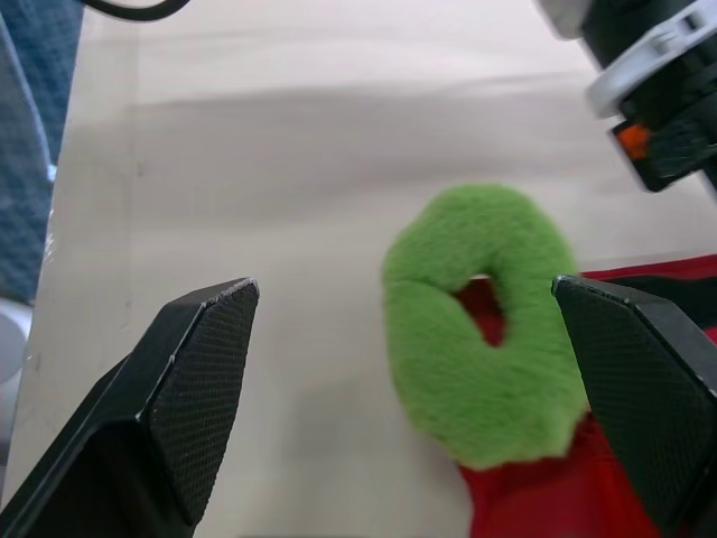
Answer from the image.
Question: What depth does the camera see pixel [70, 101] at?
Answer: Its depth is about 8.5 in.

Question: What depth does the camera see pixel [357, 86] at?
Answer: Its depth is about 9.4 in.

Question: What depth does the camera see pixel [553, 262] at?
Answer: Its depth is about 5.1 in.

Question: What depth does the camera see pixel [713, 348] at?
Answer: Its depth is about 2.5 in.

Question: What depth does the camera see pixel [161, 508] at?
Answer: Its depth is about 2.4 in.

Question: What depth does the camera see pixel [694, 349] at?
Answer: Its depth is about 2.5 in.

